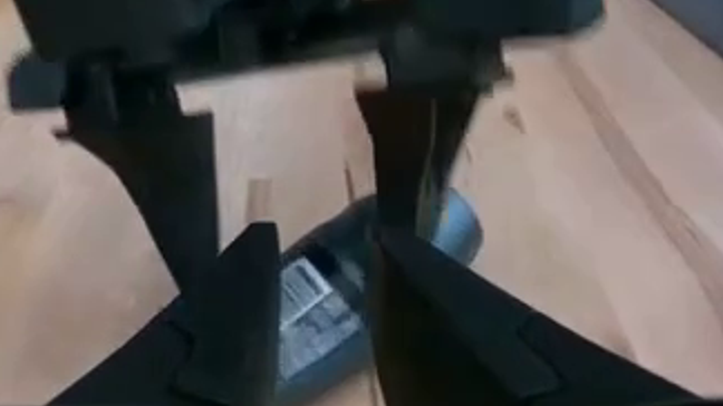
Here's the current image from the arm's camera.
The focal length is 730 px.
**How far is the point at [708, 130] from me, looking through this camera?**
35.7 cm from the camera.

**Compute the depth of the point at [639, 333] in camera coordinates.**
I'd say 26.1 cm.

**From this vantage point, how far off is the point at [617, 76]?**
Somewhere near 39.5 cm.

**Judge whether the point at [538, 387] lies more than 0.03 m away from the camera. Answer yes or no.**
yes

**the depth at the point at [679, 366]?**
Somewhere near 25.1 cm.

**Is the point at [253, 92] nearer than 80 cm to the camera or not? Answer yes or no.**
yes

